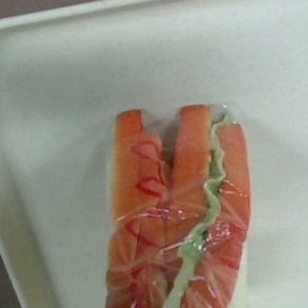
How far into the scene is pixel (134, 97), counting from the camera? A rough figure will do.
=> about 18 cm
I'd like the distance from the camera to pixel (107, 160). A rough figure will do.
=> about 19 cm
How far is pixel (57, 299) from where the picture was taken? A rough figure will do.
=> about 22 cm
Determine whether pixel (187, 219) is positioned farther from the camera than pixel (261, 35). Yes or no?
=> no
